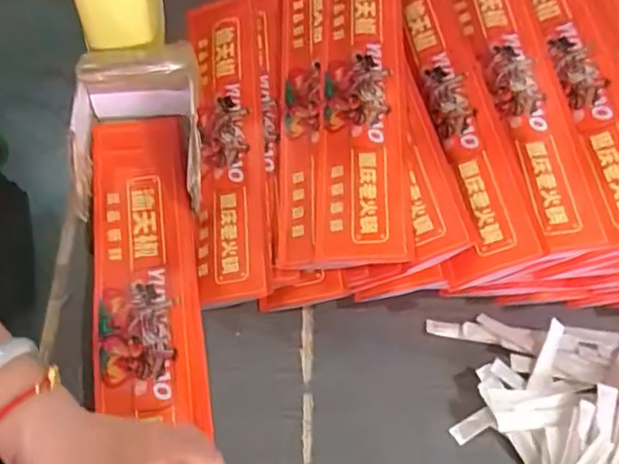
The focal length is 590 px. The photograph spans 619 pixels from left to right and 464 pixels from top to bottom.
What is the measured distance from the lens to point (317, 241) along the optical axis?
0.461m

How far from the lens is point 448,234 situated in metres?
0.444

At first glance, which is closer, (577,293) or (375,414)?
(375,414)

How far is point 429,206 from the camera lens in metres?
0.460

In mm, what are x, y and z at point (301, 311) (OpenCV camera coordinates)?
(-8, 65, 462)

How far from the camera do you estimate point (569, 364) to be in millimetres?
454

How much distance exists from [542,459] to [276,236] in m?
0.255

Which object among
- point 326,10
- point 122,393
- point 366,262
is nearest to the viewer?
point 122,393

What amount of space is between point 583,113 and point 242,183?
27.4 cm

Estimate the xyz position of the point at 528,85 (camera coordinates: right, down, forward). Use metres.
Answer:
(0.177, -0.118, 0.508)

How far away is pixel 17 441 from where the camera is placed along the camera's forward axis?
1.023 ft

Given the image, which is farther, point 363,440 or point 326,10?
point 326,10

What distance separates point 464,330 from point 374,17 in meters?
0.303

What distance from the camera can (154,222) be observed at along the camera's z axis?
48.4 cm

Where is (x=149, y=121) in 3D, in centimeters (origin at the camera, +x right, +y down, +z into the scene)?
(-15.1, -10.0, 54.7)

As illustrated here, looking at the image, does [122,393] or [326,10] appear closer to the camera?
[122,393]

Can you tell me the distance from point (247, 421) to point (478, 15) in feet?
1.344

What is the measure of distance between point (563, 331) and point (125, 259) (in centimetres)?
35.5

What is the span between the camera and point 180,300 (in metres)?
0.448

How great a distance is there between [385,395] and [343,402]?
33mm

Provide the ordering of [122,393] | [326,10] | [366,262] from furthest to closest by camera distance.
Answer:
1. [326,10]
2. [366,262]
3. [122,393]

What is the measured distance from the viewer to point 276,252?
46.6cm

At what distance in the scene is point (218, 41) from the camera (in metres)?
0.583
